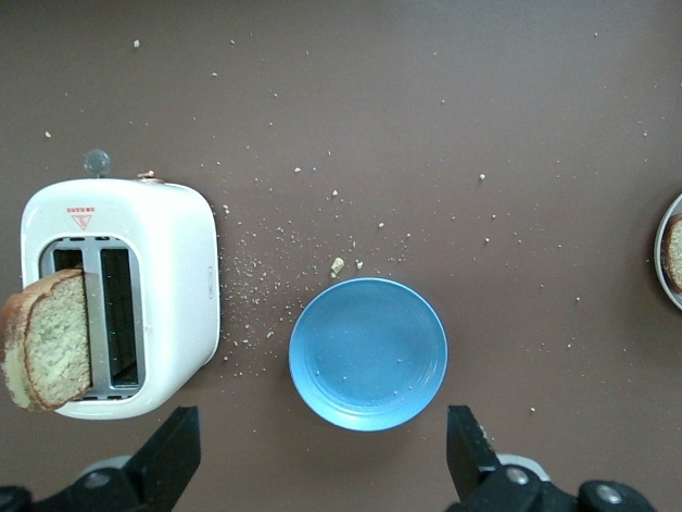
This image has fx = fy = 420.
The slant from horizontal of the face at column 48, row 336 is 87°.
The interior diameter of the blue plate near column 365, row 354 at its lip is 18.4 cm.
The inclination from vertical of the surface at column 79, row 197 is 80°.
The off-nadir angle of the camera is 6°.
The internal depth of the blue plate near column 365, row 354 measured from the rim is 2.0 cm.
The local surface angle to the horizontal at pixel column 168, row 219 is 83°.
